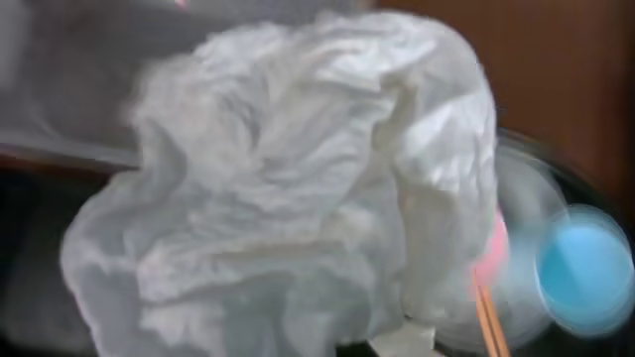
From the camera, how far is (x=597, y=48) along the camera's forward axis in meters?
0.361

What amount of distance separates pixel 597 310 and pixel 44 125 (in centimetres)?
50.2

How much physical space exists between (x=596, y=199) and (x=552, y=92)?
0.402ft

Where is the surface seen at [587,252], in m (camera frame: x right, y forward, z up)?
(0.201, 0.238, -0.055)

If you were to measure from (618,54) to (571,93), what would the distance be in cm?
7.6

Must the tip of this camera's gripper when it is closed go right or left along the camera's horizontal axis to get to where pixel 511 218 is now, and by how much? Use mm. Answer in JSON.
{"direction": "right", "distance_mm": 198}

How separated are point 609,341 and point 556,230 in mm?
184

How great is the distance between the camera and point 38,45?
30.8 cm

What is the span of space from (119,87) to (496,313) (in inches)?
17.19

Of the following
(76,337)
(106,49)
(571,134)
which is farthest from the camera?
(571,134)

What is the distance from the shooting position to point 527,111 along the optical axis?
34.8 cm

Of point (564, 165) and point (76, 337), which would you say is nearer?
point (76, 337)

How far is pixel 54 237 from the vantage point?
29.8 centimetres

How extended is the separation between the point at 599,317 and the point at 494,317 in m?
0.076

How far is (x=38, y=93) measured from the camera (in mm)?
307

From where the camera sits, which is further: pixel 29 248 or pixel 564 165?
pixel 564 165

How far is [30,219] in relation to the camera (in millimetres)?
298

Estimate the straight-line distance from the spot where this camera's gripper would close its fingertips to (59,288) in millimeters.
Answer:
317

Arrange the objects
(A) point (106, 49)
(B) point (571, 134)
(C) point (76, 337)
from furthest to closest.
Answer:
(B) point (571, 134) > (A) point (106, 49) > (C) point (76, 337)

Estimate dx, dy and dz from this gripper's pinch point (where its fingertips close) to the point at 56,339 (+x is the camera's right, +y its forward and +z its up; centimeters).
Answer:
(-23.7, 19.4, -11.2)

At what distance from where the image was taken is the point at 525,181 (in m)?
0.322

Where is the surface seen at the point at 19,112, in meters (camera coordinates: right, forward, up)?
(-0.285, 0.304, 0.064)

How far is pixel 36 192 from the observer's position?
0.988 feet

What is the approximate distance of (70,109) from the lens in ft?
1.025

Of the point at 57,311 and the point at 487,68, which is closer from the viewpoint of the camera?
the point at 57,311

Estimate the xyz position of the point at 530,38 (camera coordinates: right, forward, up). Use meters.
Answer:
(0.239, 0.358, 0.159)

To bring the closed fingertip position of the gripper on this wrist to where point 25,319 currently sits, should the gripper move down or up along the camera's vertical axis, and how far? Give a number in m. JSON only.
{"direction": "down", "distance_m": 0.093}
